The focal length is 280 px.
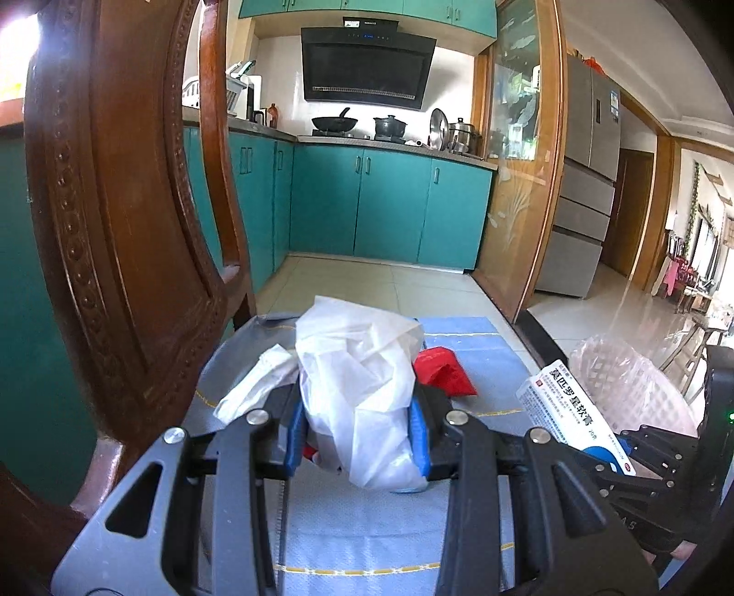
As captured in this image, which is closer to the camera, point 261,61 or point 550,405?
point 550,405

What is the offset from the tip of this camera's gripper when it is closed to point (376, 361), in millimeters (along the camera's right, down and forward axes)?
(7, -12, -35)

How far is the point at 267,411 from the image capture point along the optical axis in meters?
0.08

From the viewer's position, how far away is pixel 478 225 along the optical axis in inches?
66.57

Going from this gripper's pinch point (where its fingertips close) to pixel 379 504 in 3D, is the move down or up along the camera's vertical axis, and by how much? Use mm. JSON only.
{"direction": "down", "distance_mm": 134}

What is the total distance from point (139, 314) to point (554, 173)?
143.0 centimetres

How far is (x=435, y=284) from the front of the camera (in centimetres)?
164.0

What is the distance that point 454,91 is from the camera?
1.70 meters

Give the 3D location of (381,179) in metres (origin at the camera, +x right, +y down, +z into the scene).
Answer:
(0.153, -0.690, 1.586)

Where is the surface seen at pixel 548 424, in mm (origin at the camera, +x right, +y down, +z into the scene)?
(145, 97, 159)

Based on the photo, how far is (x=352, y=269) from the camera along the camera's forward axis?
1712 millimetres

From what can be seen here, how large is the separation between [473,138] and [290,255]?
5.172 feet

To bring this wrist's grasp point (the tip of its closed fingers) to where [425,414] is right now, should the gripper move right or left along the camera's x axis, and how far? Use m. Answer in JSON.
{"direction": "right", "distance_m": 0.021}

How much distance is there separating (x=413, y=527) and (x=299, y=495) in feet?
0.31

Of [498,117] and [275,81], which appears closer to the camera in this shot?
[498,117]

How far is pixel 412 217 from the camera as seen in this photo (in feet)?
5.52

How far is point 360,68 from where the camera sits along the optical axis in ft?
4.92

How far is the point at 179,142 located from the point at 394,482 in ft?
0.93

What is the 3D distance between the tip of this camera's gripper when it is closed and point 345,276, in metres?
1.49

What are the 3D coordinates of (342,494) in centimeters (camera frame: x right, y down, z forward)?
(-1.1, 16.3, 18.8)

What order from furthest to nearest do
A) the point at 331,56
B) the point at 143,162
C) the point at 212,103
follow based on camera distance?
the point at 331,56 > the point at 212,103 > the point at 143,162

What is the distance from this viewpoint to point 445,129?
1.47 m

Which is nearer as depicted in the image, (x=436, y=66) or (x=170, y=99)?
(x=170, y=99)

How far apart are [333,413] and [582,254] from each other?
2.23 m

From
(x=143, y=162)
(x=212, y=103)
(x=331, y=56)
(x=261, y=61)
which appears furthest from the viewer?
(x=261, y=61)

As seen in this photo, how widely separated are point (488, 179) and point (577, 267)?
0.95 metres

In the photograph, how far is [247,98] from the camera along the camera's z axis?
0.94 m
